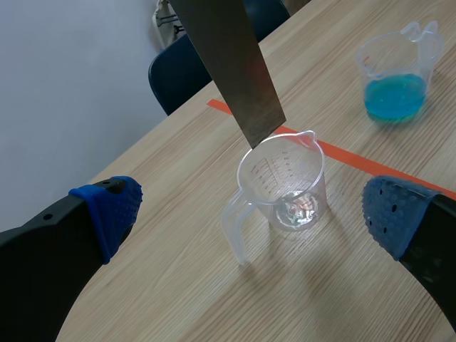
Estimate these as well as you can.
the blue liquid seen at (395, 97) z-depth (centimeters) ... 35.2
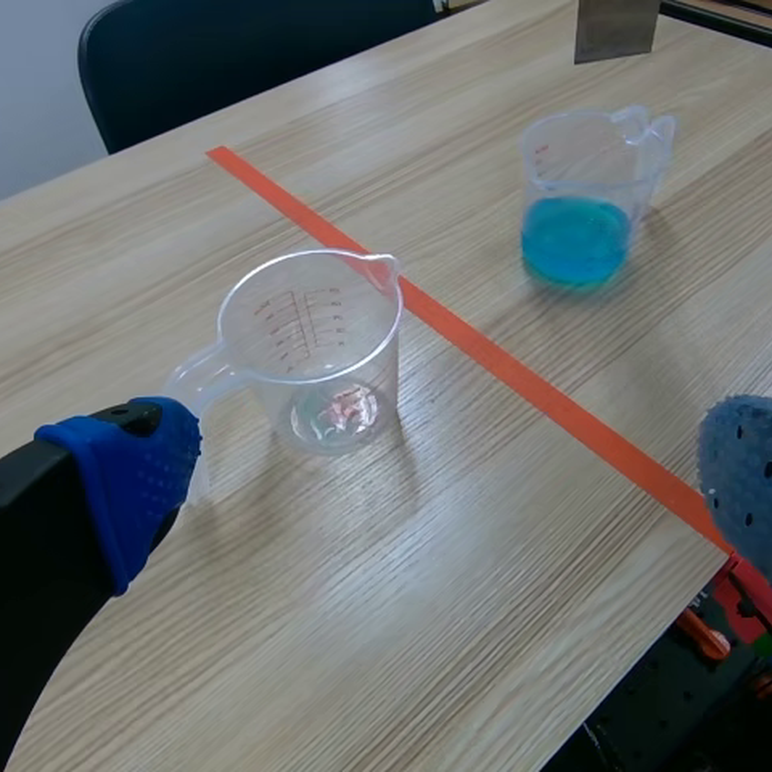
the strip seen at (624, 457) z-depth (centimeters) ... 35.5
